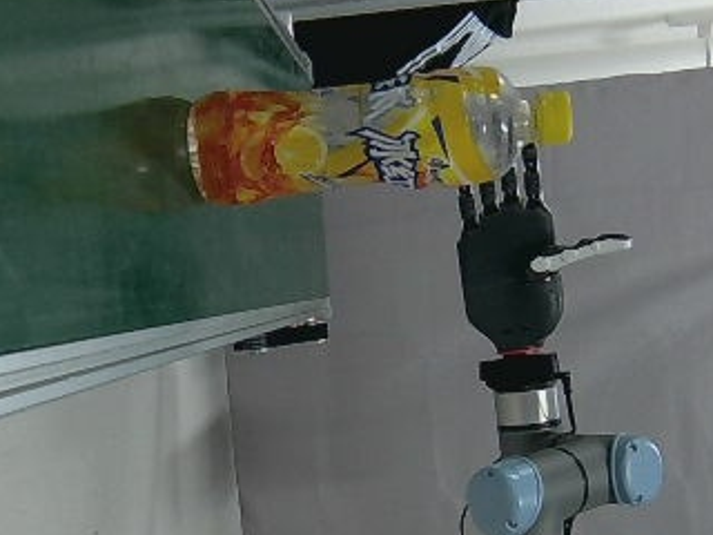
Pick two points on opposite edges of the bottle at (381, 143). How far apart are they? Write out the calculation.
True size: about 5.7 cm
Edge pixels: (375, 83), (385, 183)
Size in pixels = sqrt((385 - 375)^2 + (183 - 83)^2) = 100 px
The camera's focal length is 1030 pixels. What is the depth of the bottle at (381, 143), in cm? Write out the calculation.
Distance = focal length * true size / size in pixels = 1030 * 5.7 / 100 = 58.7 cm
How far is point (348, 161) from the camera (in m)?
0.595
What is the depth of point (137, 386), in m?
1.103
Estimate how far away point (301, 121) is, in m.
0.587
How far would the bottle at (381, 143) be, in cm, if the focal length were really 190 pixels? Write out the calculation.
Distance = focal length * true size / size in pixels = 190 * 5.7 / 100 = 10.8 cm
